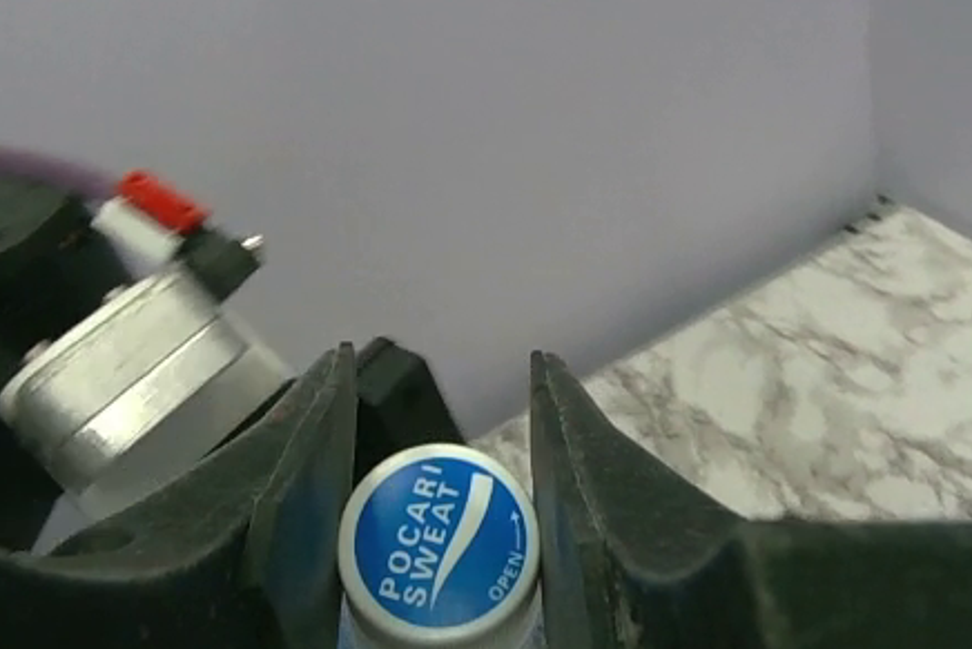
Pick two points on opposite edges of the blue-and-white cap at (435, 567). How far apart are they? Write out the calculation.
Actual size ≈ 2.7 cm
Opposite edges: (339, 567), (538, 567)
Size in pixels = 538 − 339 = 199 px
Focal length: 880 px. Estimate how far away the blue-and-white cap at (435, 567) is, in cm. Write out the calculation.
Depth = focal length × actual size ÷ size in pixels = 880 × 2.7 ÷ 199 = 11.9 cm
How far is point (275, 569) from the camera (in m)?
0.091
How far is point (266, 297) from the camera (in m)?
0.712
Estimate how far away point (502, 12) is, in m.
0.680
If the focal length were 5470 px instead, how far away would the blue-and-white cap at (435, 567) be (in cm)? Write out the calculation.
Depth = focal length × actual size ÷ size in pixels = 5470 × 2.7 ÷ 199 = 74.2 cm
